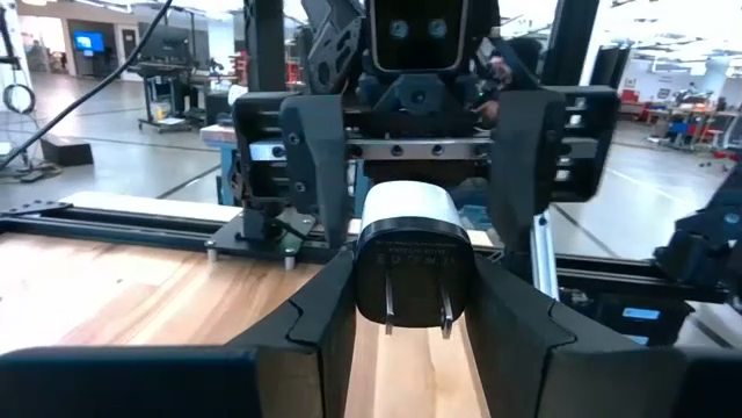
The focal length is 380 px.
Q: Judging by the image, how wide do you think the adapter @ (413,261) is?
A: Just about 1.2 inches.
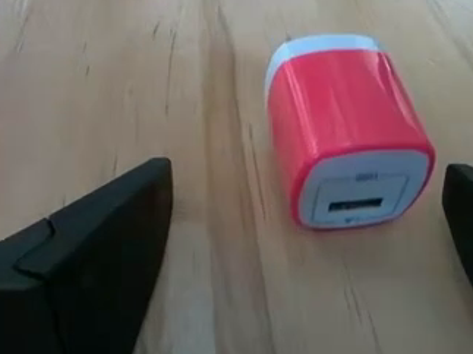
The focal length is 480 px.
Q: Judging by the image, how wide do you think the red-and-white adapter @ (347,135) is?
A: Just about 1.1 inches.
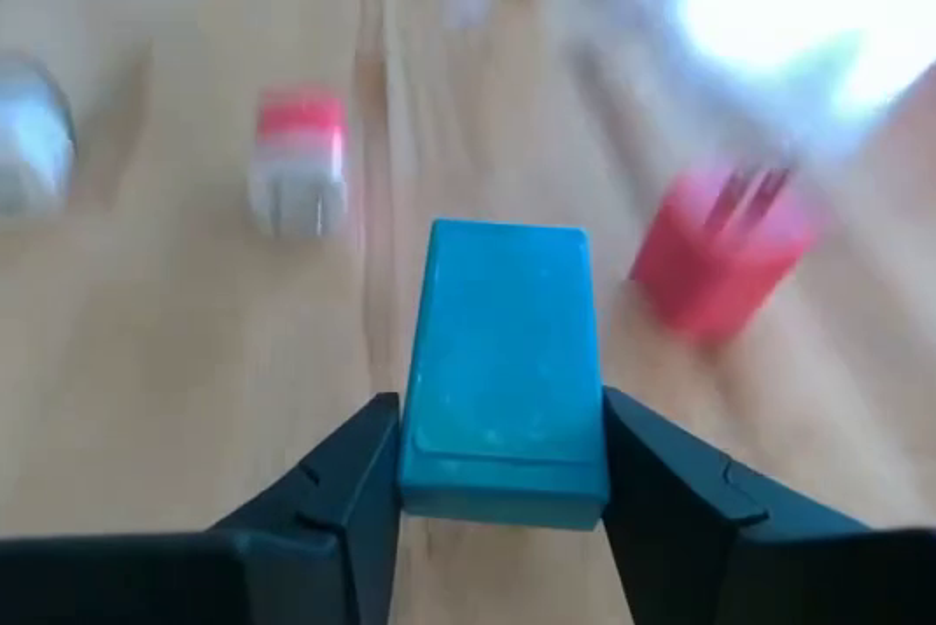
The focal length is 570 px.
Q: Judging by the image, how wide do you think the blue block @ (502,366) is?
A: Just about 1.3 inches.
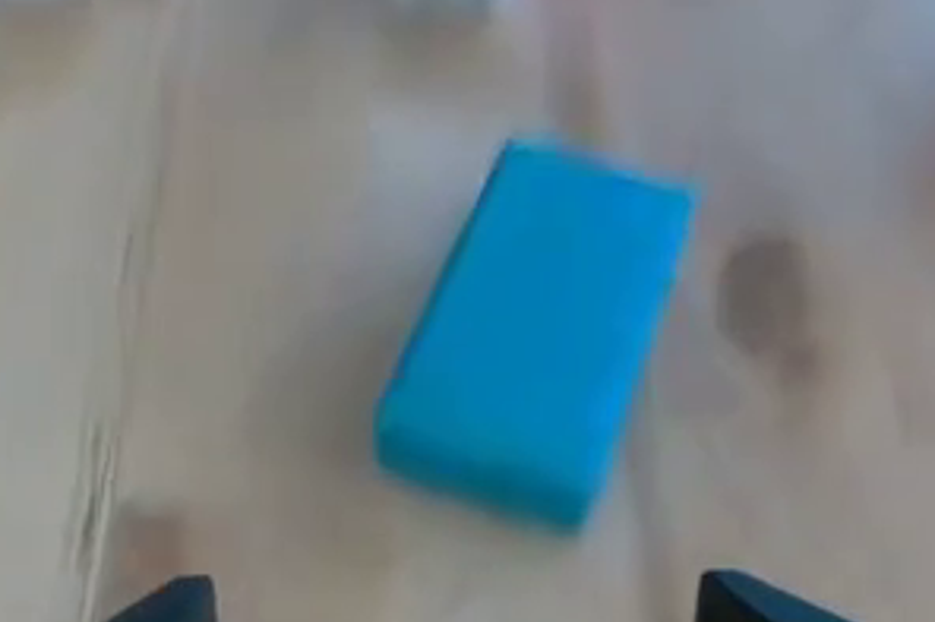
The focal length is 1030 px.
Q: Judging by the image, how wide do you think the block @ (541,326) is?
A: Just about 1.4 inches.
